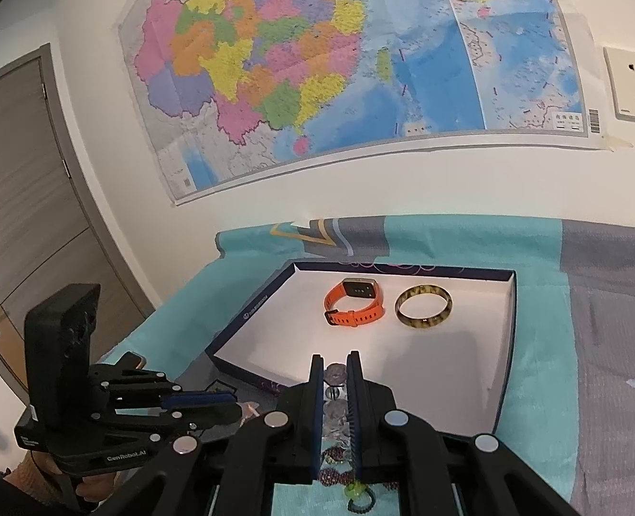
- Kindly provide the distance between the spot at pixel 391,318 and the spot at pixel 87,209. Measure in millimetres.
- approx 1466 mm
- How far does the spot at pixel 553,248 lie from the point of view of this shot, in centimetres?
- About 27.9 cm from the camera.
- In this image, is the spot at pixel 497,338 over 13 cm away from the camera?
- yes
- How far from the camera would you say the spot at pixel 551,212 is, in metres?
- Somewhere near 0.279 m.
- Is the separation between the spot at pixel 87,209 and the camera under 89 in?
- yes
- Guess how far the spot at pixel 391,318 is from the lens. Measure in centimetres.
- It's roughly 29.6 cm from the lens.
